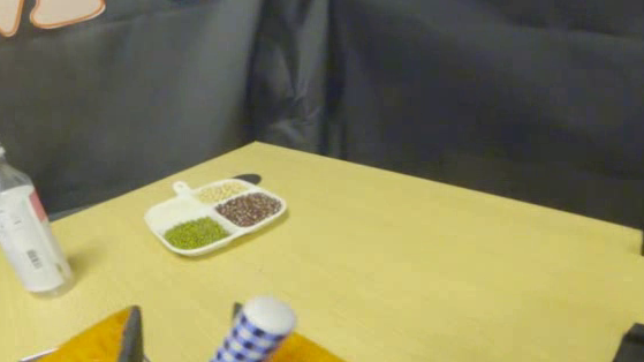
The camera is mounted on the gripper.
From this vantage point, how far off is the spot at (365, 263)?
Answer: About 384 millimeters.
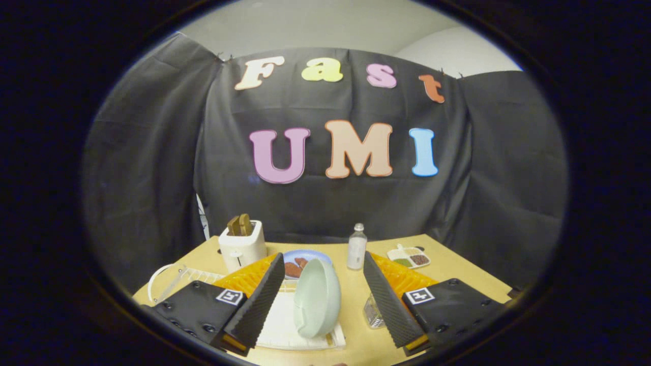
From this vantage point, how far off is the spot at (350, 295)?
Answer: About 400 millimeters.
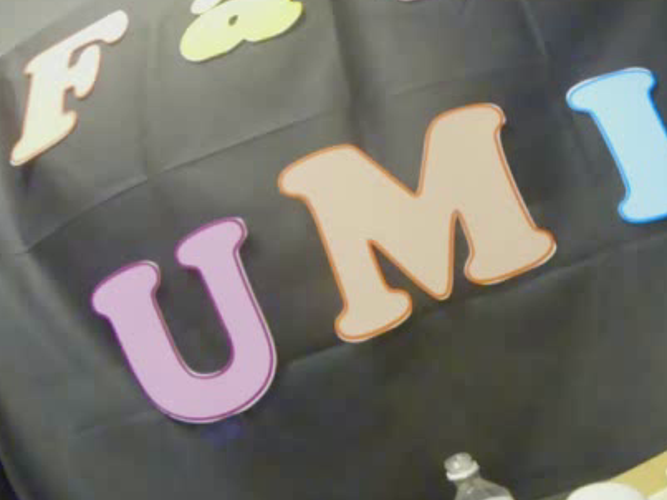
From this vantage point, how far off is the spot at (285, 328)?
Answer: About 849 millimeters.
